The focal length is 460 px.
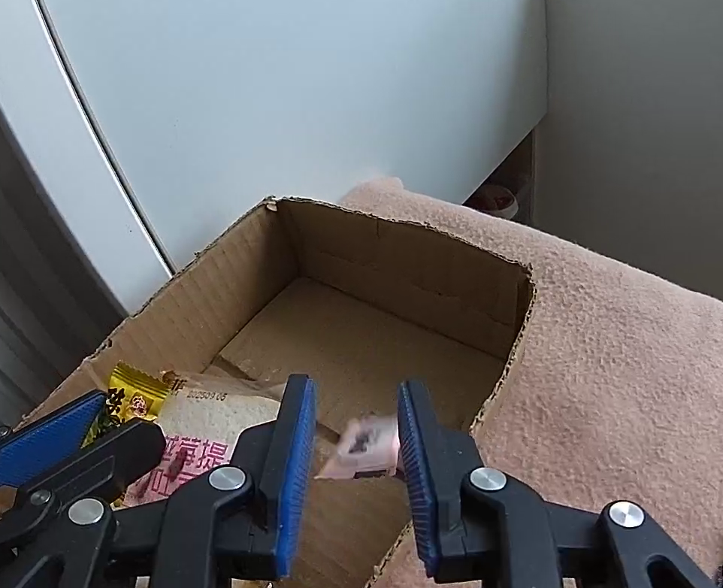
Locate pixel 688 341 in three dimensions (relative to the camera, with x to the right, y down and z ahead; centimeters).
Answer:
(18.5, 2.9, 21.3)

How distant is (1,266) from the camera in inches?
11.34

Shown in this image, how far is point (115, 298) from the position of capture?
0.245 meters

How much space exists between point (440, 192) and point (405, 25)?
0.197 metres

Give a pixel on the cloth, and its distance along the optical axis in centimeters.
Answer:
(688,370), 20.2 centimeters

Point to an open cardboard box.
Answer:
[515,325]

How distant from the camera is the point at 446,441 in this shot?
93 mm

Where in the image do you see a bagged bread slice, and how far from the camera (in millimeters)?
(207, 415), 193 millimeters

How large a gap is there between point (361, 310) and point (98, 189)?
0.544ft

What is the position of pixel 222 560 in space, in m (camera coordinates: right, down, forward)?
(-0.022, 0.044, 0.064)

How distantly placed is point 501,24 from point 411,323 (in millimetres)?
429

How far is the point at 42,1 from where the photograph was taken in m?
0.150

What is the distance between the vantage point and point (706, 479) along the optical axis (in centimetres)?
16.2

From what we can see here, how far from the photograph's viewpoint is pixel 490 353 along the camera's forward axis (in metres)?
0.235

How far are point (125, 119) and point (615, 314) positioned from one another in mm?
296

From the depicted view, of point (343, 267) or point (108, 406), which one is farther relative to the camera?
point (343, 267)

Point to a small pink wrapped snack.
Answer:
[368,447]

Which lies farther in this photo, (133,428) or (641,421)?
(641,421)

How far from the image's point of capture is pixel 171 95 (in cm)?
23.2

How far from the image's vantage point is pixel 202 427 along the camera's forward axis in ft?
0.618

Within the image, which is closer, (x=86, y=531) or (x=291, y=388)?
(x=86, y=531)
